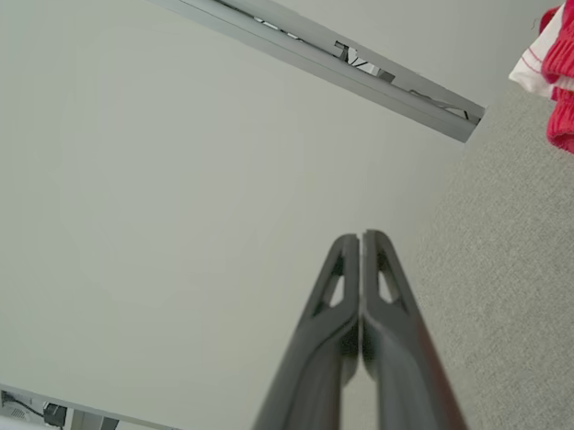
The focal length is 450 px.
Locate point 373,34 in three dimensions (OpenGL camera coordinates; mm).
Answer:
(127, 269, -657)

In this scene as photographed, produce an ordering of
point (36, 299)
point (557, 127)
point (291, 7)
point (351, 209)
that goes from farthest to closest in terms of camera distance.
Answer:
1. point (36, 299)
2. point (351, 209)
3. point (291, 7)
4. point (557, 127)

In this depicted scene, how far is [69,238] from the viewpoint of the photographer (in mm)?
897

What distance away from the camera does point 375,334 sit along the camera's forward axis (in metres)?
0.076

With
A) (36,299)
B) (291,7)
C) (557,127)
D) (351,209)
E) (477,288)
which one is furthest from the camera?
(36,299)

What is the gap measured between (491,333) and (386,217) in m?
0.547

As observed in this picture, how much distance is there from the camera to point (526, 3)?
600 mm

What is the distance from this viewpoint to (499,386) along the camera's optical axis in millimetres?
235

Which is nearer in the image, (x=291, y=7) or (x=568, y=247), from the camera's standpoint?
(x=568, y=247)

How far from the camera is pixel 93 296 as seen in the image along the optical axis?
965 mm

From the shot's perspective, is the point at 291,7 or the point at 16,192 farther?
the point at 16,192

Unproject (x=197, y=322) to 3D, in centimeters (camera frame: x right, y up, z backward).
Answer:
(-18.1, -22.2, -97.9)

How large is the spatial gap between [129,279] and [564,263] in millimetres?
848

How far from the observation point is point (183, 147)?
78.0 cm

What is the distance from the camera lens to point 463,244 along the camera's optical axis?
1.096ft

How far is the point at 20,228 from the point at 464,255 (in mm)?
835

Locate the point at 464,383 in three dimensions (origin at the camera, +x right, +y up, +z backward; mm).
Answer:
(109, -104, -267)

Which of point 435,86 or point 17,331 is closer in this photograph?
point 435,86

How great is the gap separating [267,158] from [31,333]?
0.656m

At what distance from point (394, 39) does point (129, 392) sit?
0.963 meters

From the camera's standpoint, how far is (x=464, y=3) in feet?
2.017

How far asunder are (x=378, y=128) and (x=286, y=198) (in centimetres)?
20.3

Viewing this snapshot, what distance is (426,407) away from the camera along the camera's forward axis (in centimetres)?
6.0
